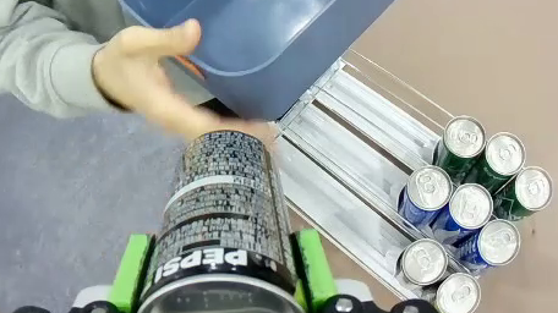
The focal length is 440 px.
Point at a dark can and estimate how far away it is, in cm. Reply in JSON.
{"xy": [222, 242], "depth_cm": 11.3}
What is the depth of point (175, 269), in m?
0.108
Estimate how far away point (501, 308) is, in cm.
47.6
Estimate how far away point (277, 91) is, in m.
0.378
